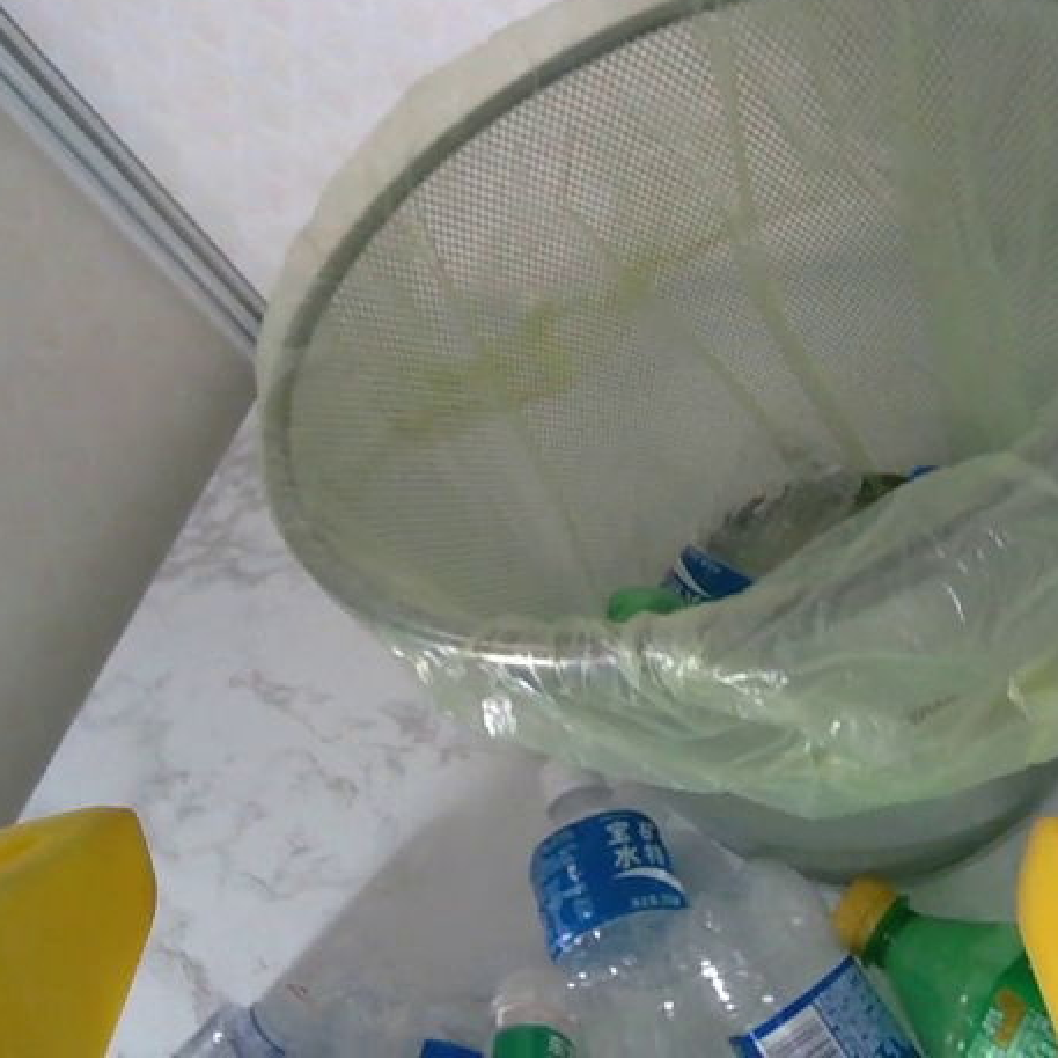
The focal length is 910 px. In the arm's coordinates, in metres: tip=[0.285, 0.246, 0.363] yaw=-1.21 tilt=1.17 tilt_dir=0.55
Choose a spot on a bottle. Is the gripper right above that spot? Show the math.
Bottle: at (790, 994)
Going straight down, the gripper lands: below the image
Error right in the image ~ -0.042 m
Error up in the image ~ 0.044 m
Image right, in the arm's axes = (cos(yaw), sin(yaw)) = (cos(-1.21), sin(-1.21)) = (0.353, -0.936)
Image up, in the arm's axes = (-sin(yaw), cos(yaw)) = (0.936, 0.353)
Move = error right * image right + error up * image up = -0.042 * (0.353, -0.936) + 0.044 * (0.936, 0.353) = (0.026, 0.055) m
Target = tip + move = (0.285, 0.246) + (0.026, 0.055) = (0.311, 0.301) m
Distance to move = sqrt(0.026**2 + 0.055**2) = 0.061 m
Lined up (within 0.02 m)? 0.061 >= 0.02, so no
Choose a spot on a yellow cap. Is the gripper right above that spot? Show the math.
Yellow cap: at (871, 897)
Going straight down, the gripper lands: below the image
Error right in the image ~ -0.012 m
Error up in the image ~ 0.081 m
Image right, in the arm's axes = (cos(yaw), sin(yaw)) = (cos(-1.21), sin(-1.21)) = (0.353, -0.936)
Image up, in the arm's axes = (-sin(yaw), cos(yaw)) = (0.936, 0.353)
Move = error right * image right + error up * image up = -0.012 * (0.353, -0.936) + 0.081 * (0.936, 0.353) = (0.072, 0.040) m
Target = tip + move = (0.285, 0.246) + (0.072, 0.040) = (0.357, 0.286) m
Distance to move = sqrt(0.072**2 + 0.040**2) = 0.082 m
Lined up (within 0.02 m)? 0.082 >= 0.02, so no
